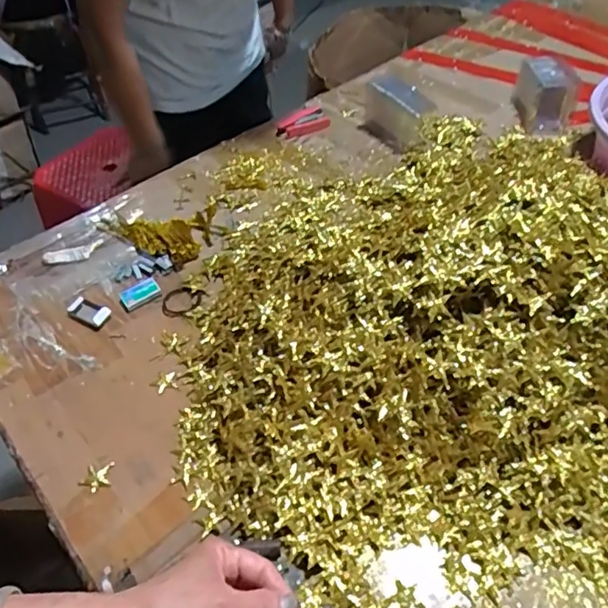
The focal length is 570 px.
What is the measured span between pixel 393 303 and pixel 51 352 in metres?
0.47

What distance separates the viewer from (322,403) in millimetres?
599

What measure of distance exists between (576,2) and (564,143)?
0.63 metres

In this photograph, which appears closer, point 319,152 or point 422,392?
point 422,392

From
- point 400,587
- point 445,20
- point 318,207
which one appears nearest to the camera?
point 400,587

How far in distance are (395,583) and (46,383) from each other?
48.7cm

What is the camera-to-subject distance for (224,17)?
0.98 m

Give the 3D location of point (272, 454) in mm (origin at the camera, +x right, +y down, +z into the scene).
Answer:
(-33, 158, 599)

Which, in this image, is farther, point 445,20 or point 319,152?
point 445,20

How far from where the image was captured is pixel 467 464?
1.966ft

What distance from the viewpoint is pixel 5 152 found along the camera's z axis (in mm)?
2046

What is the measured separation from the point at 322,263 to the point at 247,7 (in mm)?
630

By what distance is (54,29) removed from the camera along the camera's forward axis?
2.18m

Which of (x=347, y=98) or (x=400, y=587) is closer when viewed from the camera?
(x=400, y=587)

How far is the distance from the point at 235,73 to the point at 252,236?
46.0 cm

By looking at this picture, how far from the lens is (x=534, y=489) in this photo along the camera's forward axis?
58.5 centimetres

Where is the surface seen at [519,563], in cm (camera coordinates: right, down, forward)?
(21.2, 25.6, 56.2)

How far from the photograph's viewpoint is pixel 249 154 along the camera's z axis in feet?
3.33

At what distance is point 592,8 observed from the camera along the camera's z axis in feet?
4.52

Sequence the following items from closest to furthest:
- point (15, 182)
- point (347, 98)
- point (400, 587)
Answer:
point (400, 587)
point (347, 98)
point (15, 182)

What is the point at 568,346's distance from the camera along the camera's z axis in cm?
59.3

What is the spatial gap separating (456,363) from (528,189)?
0.23 meters

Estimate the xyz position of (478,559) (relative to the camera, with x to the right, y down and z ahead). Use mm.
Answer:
(173, 254, 567)
